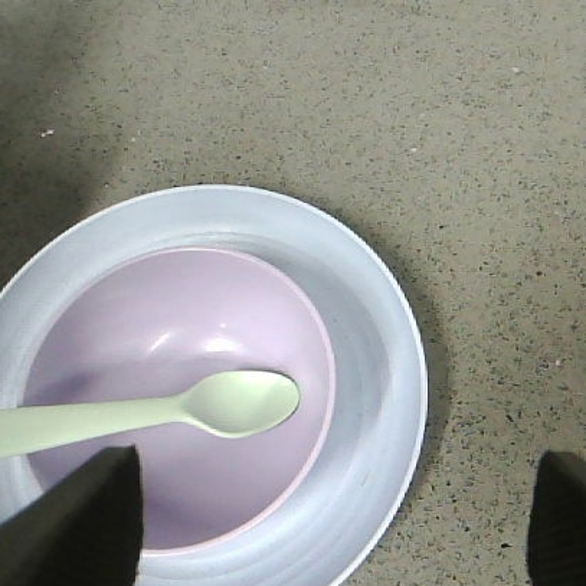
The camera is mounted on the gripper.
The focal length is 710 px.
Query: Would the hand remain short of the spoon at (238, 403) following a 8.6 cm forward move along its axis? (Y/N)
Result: Y
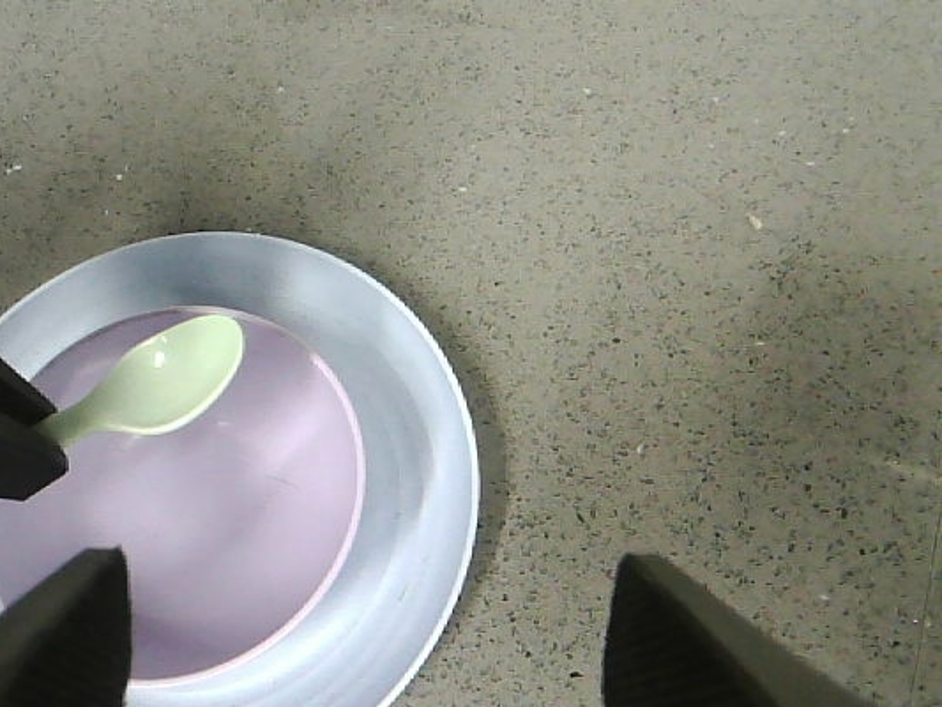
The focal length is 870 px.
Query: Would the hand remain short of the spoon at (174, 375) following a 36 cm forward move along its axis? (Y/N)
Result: N
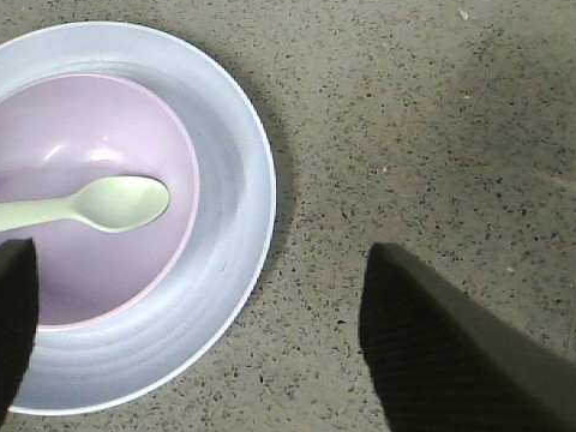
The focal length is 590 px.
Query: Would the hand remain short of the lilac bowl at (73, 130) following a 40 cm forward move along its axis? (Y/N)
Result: N
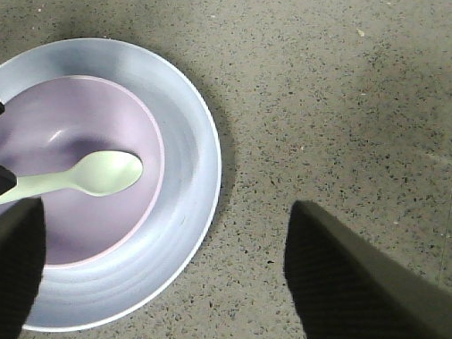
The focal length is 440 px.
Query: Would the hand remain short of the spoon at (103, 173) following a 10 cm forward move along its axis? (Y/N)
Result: Y
